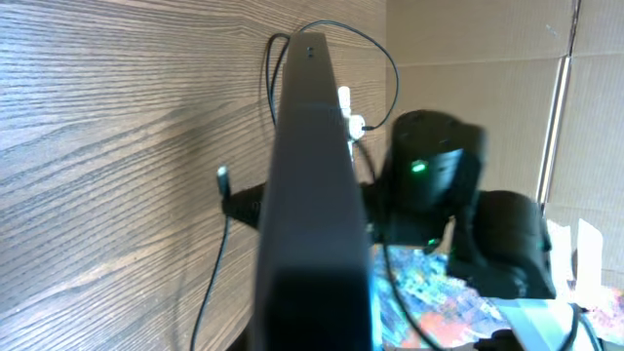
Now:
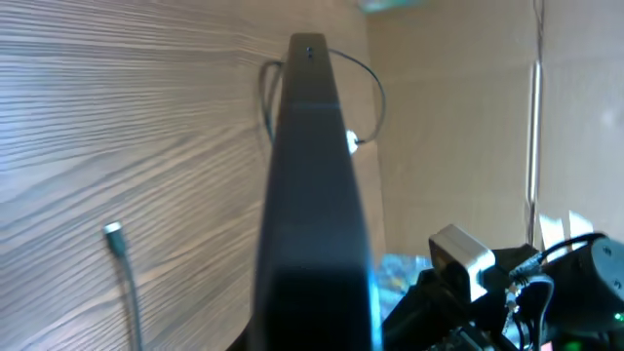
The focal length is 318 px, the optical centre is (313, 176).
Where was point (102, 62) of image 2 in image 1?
[79, 17]
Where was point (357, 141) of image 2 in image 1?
[364, 127]
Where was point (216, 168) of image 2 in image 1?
[210, 146]
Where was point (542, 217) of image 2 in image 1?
[550, 222]
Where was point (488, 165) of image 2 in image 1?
[500, 162]
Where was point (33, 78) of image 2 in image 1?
out of view
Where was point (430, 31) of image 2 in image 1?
[454, 14]
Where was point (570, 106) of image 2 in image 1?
[596, 107]
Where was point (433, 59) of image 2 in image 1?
[453, 45]
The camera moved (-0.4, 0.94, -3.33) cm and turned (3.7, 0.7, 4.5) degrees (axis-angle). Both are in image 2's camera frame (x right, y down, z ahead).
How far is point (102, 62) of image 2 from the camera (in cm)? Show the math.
Same point in image 1: (79, 17)
Lens distortion: small
With the camera's turn undone = (79, 17) rotated by (-3.7, -0.7, -4.5) degrees = (69, 59)
Disparity in x = 69 - 102 = -33 px
Pixels from centre = 69 - 313 = -244 px
Depth = (focal length * move right - pixels from centre * move ahead) / disparity = (318 * (-0.4) - (-244) * (-3.33)) / (-33) = (-127.2 - 812.52) / (-33) = -939.72 / (-33) = 28.5 cm
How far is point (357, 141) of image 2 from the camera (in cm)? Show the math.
Same point in image 1: (364, 127)
Lens distortion: small
With the camera's turn undone = (364, 127) rotated by (-3.7, -0.7, -4.5) degrees = (356, 144)
Disparity in y = 144 - 141 = 3 px, too small to triangulate
Estimated depth ~ 87.4 cm
